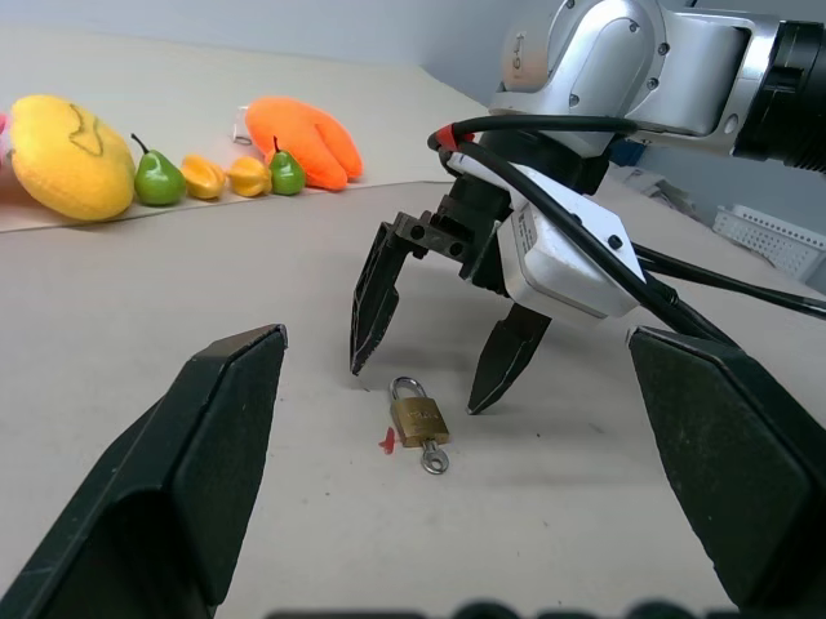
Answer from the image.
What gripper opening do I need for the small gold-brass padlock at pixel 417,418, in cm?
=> 2.4 cm
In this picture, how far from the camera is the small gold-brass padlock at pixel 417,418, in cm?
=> 24.7 cm
